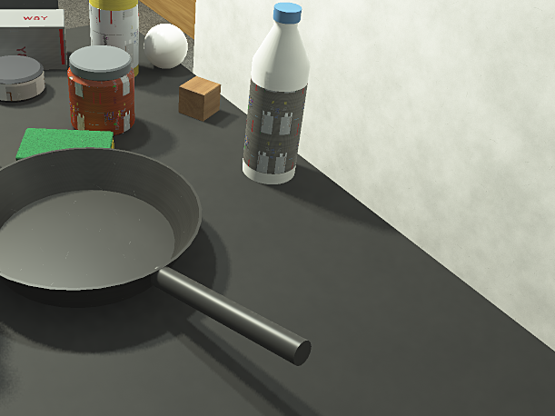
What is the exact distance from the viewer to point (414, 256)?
0.784 meters

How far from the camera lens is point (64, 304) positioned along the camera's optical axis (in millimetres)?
655

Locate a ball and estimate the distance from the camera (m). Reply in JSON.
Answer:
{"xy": [165, 45], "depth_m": 1.047}

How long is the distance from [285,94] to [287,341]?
32.9 centimetres

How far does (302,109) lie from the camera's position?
2.724ft

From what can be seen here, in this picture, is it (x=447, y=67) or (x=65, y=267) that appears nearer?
(x=65, y=267)

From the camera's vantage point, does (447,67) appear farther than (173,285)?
Yes

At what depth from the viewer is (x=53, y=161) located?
2.602 ft

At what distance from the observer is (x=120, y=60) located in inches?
34.78

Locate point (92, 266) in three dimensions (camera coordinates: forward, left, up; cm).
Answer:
(70.7, 18.6, -5.9)

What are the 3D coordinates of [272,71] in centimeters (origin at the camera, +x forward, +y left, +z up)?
(78.2, 0.6, 14.9)

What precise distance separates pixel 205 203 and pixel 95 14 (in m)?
0.358

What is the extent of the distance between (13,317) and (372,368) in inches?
13.04

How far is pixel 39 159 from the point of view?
2.575 feet

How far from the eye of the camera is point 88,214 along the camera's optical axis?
0.773m

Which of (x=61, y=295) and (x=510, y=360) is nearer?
(x=61, y=295)

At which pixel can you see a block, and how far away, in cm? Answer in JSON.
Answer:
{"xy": [199, 98], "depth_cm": 95.5}

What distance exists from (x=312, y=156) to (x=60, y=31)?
17.16 inches

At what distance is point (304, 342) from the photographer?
56.1cm
